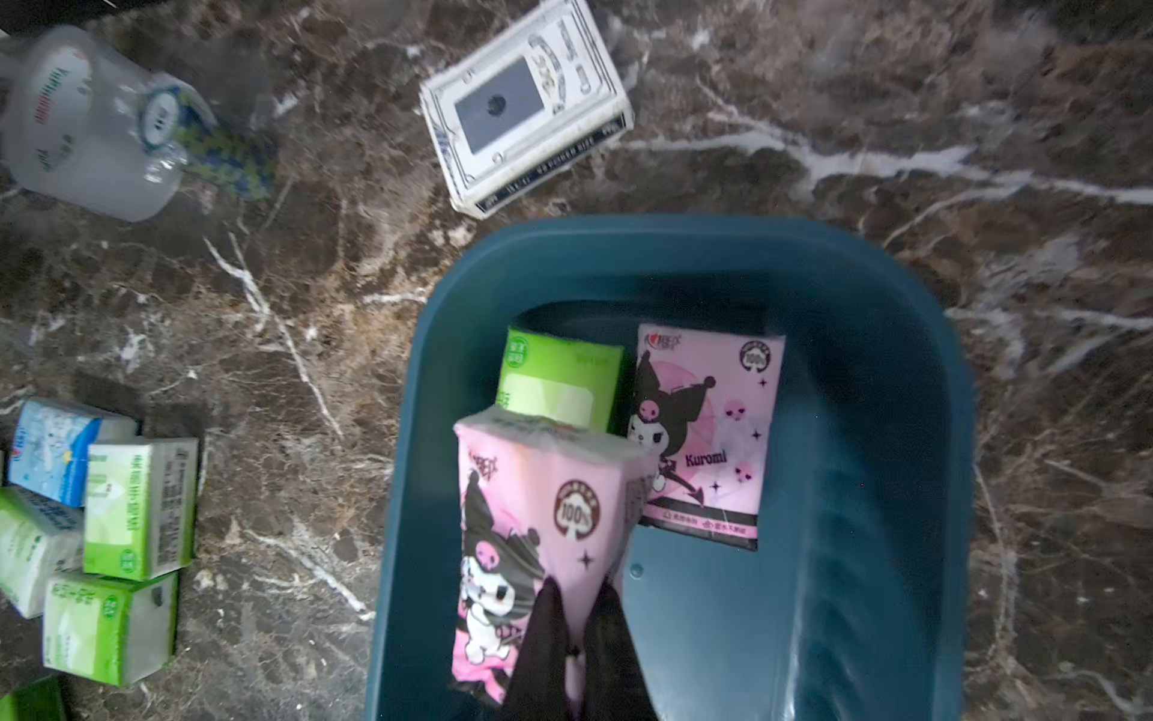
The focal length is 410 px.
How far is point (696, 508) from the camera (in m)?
0.148
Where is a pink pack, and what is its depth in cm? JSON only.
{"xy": [706, 377], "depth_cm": 15.0}
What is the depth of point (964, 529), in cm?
10.1
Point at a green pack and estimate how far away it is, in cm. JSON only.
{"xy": [558, 377], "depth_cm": 16.1}
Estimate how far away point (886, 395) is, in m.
0.132
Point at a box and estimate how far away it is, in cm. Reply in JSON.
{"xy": [142, 474], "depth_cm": 23.5}
